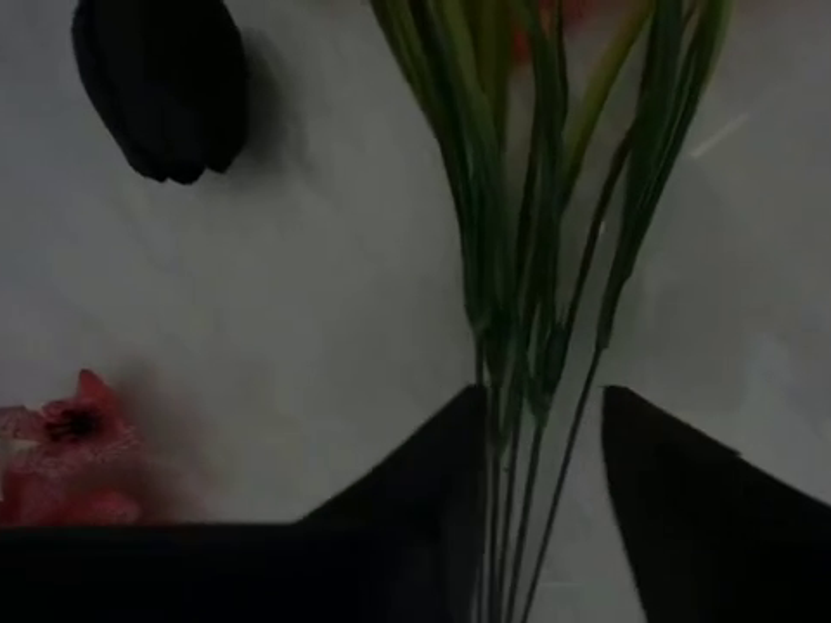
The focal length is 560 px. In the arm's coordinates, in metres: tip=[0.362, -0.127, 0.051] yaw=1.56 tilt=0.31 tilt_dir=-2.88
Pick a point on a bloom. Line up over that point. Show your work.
Bloom: pixel (83, 435)
Spot straight below the gripper: (552, 380)
Gap right in the picture ≈ -0.125 m
Gap up in the picture ≈ -0.014 m
Picture right, in the arm's axes = (cos(yaw), sin(yaw)) = (cos(1.56), sin(1.56)) = (0.011, 1.000)
Picture up, in the arm's axes = (-sin(yaw), cos(yaw)) = (-1.000, 0.011)
Move = gap right × picture right + gap up × picture up = -0.125 × (0.011, 1.000) + (-0.014) × (-1.000, 0.011) = (0.013, -0.125) m
Goal = tip + move = (0.362, -0.127) + (0.013, -0.125) = (0.375, -0.252) m
Length of the move = √(0.013² + (-0.125)²) = 0.126 m
Lined up before the move (within 0.02 m)? 0.126 ≥ 0.02, so no
